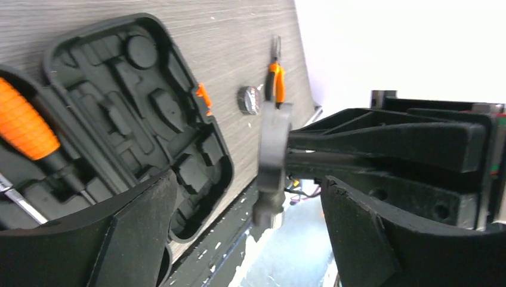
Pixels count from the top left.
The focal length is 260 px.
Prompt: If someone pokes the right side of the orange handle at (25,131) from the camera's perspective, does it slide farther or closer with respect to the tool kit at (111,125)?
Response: Farther.

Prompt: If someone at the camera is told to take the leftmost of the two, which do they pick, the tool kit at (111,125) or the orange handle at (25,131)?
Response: The orange handle.

